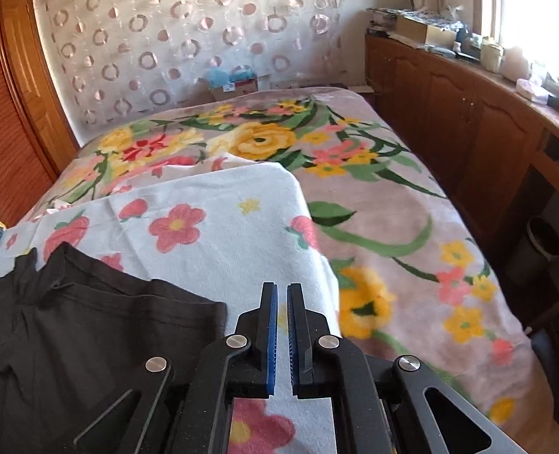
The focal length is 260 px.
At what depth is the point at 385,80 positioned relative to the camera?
1.430 meters

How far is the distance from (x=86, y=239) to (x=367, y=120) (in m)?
0.962

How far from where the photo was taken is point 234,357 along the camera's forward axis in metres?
0.073

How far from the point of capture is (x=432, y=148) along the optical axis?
1.169 metres

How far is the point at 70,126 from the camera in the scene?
155.4cm

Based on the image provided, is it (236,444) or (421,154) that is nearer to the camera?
(236,444)

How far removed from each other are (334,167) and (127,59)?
5.692ft

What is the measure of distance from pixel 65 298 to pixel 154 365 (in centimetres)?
17.9

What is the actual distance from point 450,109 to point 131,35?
2001mm

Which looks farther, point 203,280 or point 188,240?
point 188,240

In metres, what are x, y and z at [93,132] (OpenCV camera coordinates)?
(-1.555, -0.789, 1.686)

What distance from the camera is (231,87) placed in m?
1.500

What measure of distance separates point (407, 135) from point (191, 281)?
1.562m

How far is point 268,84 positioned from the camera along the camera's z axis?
5.403 feet

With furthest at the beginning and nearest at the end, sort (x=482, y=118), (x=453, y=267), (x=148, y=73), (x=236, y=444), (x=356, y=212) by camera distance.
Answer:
(x=148, y=73) > (x=482, y=118) > (x=356, y=212) > (x=453, y=267) > (x=236, y=444)

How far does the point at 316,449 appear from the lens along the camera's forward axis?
0.323ft

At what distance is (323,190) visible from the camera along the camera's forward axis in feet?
2.118

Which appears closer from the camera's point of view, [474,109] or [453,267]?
[453,267]

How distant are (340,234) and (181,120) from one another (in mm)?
921

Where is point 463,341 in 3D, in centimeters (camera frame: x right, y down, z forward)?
(32.4, 20.1, 34.7)

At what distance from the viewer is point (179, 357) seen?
0.136 m

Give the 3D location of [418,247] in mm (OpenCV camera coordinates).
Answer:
(290, 42, 495)

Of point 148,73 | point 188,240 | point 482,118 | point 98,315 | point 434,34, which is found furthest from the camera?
point 148,73
